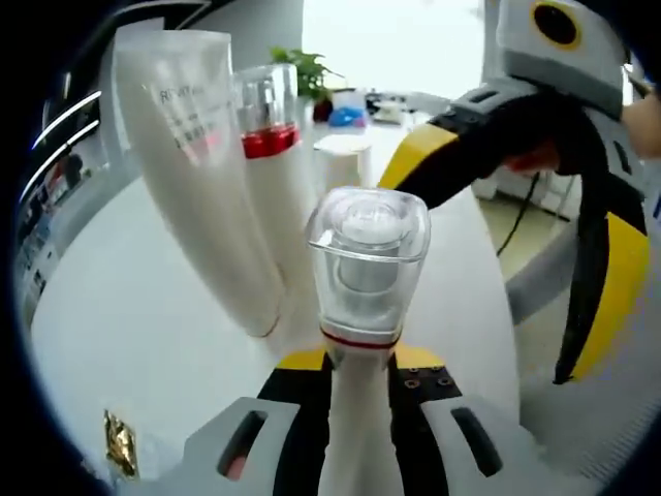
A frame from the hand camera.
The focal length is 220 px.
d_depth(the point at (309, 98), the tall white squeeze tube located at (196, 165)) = 619 millimetres
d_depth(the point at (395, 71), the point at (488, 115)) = 1365 millimetres
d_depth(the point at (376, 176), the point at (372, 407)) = 246 millimetres
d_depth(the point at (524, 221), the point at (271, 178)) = 1519 millimetres
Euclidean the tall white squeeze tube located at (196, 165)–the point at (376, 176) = 339 millimetres
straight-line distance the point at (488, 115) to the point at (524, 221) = 2253 millimetres
